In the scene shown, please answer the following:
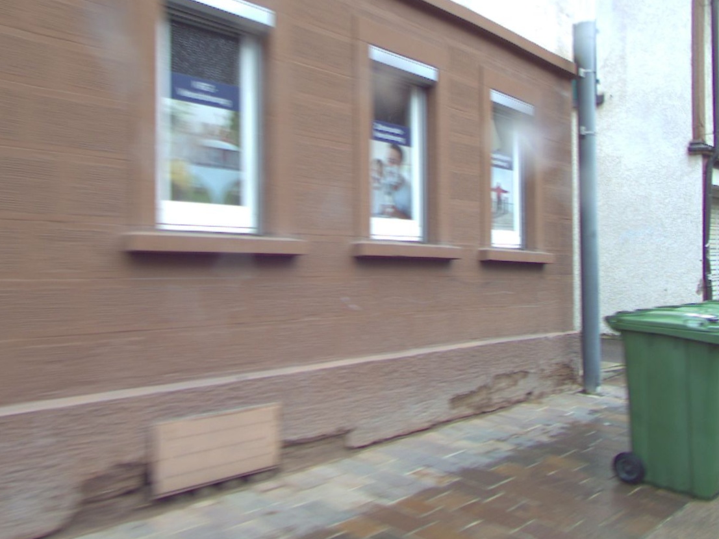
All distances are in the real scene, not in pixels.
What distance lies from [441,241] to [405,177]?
0.60 meters

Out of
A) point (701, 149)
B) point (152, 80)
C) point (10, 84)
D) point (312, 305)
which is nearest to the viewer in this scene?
point (10, 84)

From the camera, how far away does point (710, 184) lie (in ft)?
36.3

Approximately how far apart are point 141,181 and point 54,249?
62 centimetres

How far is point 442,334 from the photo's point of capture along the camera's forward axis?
18.7ft

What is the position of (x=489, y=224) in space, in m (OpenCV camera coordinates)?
(1.19, -0.41, 6.22)

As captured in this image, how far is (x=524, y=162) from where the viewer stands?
278 inches

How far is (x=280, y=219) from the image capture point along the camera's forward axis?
4.20 metres

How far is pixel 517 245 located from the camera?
6.88 meters

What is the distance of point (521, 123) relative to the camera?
699cm

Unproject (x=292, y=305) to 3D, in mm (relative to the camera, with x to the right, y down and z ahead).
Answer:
(-454, 232, 4306)

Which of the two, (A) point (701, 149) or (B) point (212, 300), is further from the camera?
(A) point (701, 149)

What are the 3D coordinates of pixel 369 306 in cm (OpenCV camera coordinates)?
(7, 26, 494)

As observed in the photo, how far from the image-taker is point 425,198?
5.68 metres

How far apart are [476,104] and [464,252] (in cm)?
134

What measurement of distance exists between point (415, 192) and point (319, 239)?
4.69ft

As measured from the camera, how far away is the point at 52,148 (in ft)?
10.1

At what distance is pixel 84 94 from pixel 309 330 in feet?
6.92

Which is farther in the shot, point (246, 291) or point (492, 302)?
point (492, 302)

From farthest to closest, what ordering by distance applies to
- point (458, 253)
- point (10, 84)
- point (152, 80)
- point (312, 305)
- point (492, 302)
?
point (492, 302) → point (458, 253) → point (312, 305) → point (152, 80) → point (10, 84)

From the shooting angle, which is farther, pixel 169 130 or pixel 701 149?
pixel 701 149

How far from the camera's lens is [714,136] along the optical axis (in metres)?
11.3

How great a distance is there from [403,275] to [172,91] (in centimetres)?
232
